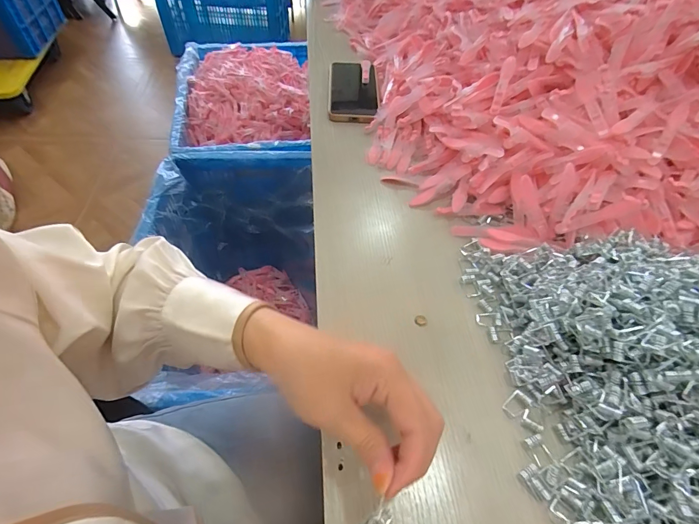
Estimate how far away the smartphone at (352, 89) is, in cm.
57.5
